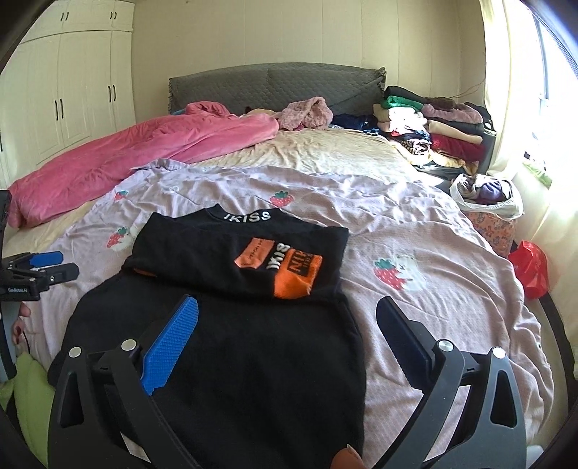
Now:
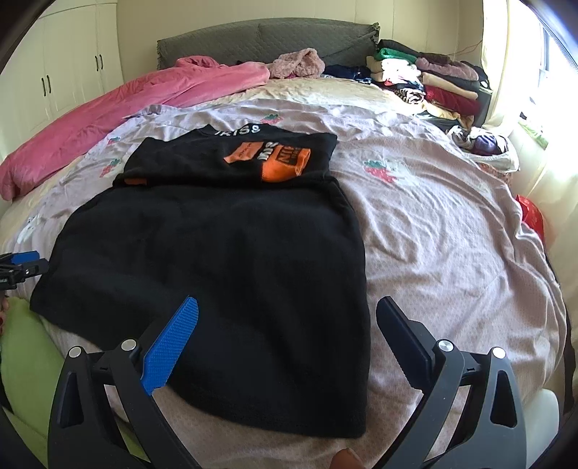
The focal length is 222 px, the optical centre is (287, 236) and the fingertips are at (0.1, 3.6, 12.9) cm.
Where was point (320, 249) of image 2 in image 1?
[327, 384]
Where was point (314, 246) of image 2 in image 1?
[322, 381]
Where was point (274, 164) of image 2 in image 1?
[285, 275]
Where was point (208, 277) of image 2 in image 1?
[228, 402]
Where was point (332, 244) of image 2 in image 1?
[339, 378]
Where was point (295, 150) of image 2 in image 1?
[307, 258]
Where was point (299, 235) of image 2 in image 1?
[310, 369]
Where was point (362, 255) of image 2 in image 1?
[364, 386]
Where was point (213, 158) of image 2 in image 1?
[223, 258]
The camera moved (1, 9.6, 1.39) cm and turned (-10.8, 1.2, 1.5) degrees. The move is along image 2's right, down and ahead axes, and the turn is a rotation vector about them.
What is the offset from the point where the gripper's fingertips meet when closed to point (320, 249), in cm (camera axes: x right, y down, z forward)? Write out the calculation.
In image 1: (327, 384)
Lens distortion: too large to triangulate
Estimated depth ≈ 18.8 cm
Right of the camera = (x - centre x) * depth / focal length = (320 - 287) * 18.8 / 222 = 2.8 cm
Down from the camera = (y - centre y) * depth / focal length = (249 - 236) * 18.8 / 222 = 1.1 cm
Offset = (right, down, depth) - fingertips = (2.8, 1.1, 18.8) - (0.1, 3.6, 12.9) = (2.7, -2.5, 5.9) cm
Is that point where the fingertips would close? no
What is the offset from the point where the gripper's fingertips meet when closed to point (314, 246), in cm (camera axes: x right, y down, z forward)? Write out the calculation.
In image 1: (322, 381)
Lens distortion: too large to triangulate
Estimated depth ≈ 19.2 cm
Right of the camera = (x - centre x) * depth / focal length = (314 - 287) * 19.2 / 222 = 2.3 cm
Down from the camera = (y - centre y) * depth / focal length = (246 - 236) * 19.2 / 222 = 0.9 cm
Offset = (right, down, depth) - fingertips = (2.3, 0.9, 19.2) - (0.1, 3.6, 12.9) = (2.2, -2.7, 6.3) cm
Is that point where the fingertips would close? no
